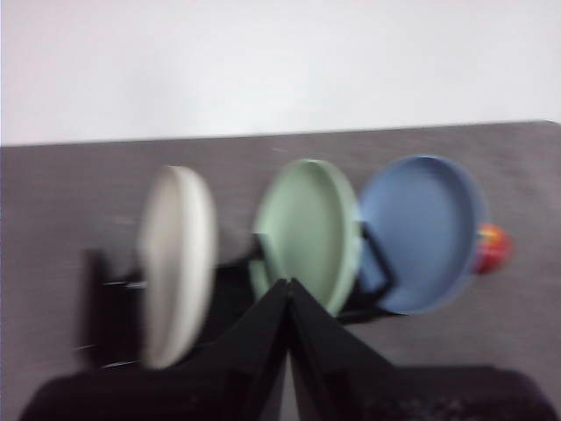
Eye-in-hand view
The camera sees the blue plate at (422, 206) at a depth of 20.9 in.
The horizontal offset in the image from the tool tip to the blue plate is 7.0 in to the right.
